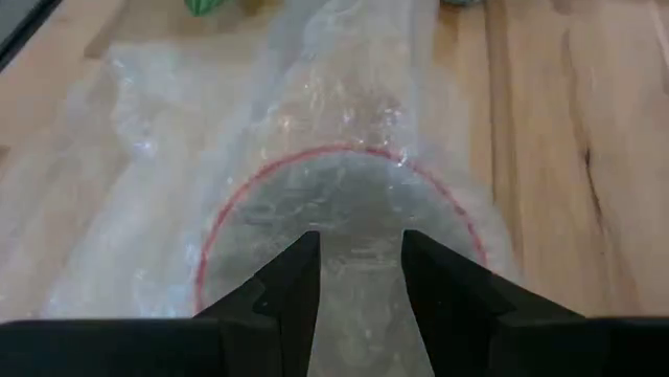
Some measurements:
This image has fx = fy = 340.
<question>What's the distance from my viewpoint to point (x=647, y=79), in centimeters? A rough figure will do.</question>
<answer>That's 28 centimeters.</answer>
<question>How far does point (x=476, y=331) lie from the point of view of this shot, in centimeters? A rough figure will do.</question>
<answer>It's 6 centimeters away.</answer>
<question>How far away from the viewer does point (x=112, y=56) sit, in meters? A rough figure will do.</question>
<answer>Looks like 0.29 meters.</answer>
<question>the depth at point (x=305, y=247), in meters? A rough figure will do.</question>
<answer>That's 0.09 meters.</answer>
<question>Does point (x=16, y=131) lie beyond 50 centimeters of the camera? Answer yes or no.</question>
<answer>No.</answer>
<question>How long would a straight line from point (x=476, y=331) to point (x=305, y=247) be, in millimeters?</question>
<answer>My estimate is 44 millimeters.</answer>
